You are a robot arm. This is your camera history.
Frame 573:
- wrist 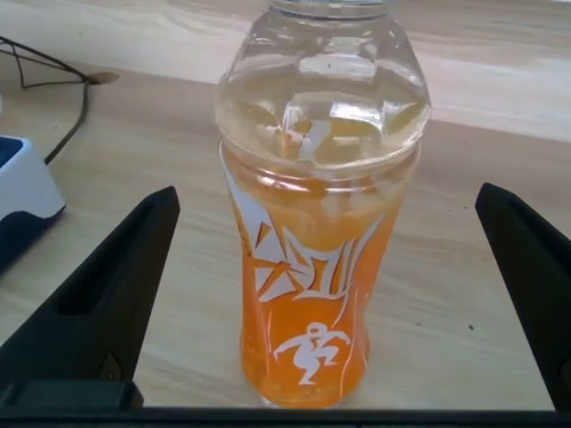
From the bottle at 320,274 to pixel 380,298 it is 14.7 cm.
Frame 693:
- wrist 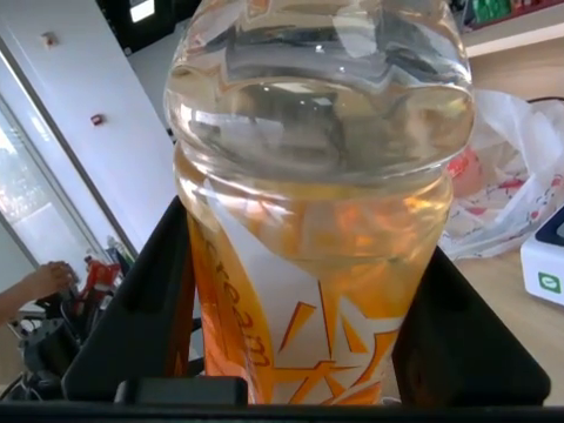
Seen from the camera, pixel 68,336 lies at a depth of 46.4 cm.
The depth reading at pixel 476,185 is 60.5 cm.
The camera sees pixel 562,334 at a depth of 34.0 cm.
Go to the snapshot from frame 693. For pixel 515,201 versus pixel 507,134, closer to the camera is pixel 515,201.
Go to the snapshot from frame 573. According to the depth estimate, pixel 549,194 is 34.5 cm from the camera.
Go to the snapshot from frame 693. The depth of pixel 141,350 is 7.0 cm.
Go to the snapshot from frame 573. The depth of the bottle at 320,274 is 13.0 cm.
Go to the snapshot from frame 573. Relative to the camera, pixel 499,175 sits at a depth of 36.7 cm.
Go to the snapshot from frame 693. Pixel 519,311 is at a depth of 37.7 cm.
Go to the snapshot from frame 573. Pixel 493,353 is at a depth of 23.1 cm.
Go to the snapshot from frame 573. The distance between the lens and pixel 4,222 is 28.2 cm.
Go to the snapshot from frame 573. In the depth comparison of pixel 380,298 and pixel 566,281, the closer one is pixel 566,281.
